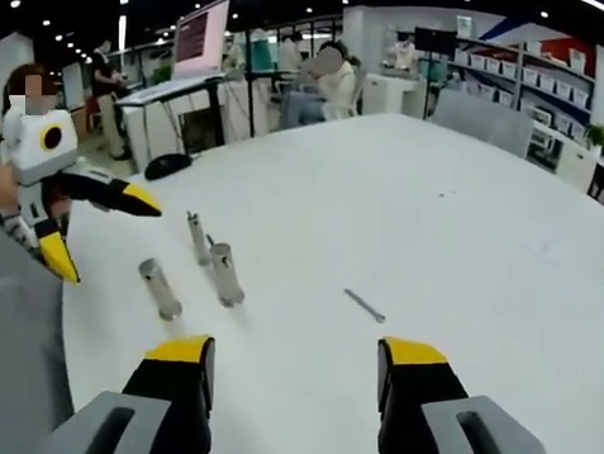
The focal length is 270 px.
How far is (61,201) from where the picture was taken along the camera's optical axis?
0.676ft

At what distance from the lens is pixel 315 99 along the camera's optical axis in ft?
6.821

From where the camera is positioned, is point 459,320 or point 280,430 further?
point 459,320

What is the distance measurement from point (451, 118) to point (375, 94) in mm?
2439

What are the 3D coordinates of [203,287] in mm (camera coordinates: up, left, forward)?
(-65, 104, 267)

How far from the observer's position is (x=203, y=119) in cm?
232.6

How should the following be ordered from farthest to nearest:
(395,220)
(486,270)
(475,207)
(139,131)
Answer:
(139,131)
(475,207)
(395,220)
(486,270)

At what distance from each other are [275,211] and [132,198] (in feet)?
0.683

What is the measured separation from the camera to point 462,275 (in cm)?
27.7

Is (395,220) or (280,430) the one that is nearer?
(280,430)

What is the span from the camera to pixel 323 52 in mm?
1892

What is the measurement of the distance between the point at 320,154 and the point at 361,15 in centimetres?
579.2

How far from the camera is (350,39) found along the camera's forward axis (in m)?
4.535

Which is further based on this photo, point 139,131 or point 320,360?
point 139,131

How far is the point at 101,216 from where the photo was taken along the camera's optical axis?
1.244 ft

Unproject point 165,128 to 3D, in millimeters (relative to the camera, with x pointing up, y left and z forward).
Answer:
(752, 1037, 1755)

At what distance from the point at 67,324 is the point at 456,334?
0.413m

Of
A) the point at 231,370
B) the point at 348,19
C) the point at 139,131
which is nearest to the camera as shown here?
the point at 231,370

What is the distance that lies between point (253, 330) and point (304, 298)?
0.060 meters

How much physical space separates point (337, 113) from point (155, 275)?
2222 millimetres

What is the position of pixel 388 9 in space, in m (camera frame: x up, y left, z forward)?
(4.680, -1.958, 4.155)

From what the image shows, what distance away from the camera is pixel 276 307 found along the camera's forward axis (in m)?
0.249

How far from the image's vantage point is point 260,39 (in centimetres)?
158.2
